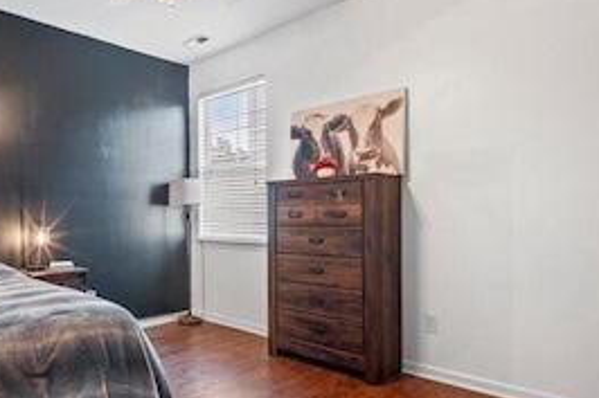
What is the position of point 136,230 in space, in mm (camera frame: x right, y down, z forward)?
(-1572, 301, 3981)

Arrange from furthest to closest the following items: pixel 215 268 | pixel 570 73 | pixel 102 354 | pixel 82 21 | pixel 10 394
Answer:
1. pixel 215 268
2. pixel 82 21
3. pixel 570 73
4. pixel 102 354
5. pixel 10 394

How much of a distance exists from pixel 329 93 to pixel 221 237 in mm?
1596

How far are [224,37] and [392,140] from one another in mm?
1742

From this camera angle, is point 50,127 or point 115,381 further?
point 50,127

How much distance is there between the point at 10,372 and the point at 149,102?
3344 millimetres

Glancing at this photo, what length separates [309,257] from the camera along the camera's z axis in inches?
128

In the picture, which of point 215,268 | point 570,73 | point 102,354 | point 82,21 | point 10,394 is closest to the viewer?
point 10,394

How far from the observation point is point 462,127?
10.2ft

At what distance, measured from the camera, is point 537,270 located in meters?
2.90

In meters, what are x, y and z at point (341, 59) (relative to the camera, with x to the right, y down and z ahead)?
(0.20, -1.01, 3.59)

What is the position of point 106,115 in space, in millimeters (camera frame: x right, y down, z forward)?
(-1752, -728, 3757)

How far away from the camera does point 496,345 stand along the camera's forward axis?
9.76 feet

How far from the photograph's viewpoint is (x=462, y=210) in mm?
3116

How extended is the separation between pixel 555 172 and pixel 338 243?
1171 millimetres

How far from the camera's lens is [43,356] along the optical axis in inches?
50.8

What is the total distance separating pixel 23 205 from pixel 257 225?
1.97 meters

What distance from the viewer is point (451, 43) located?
3.15 meters

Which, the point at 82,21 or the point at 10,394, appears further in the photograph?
the point at 82,21

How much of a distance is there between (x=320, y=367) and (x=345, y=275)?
67 centimetres

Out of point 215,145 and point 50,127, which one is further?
point 215,145

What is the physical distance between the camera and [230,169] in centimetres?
427

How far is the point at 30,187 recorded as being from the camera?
3163 millimetres
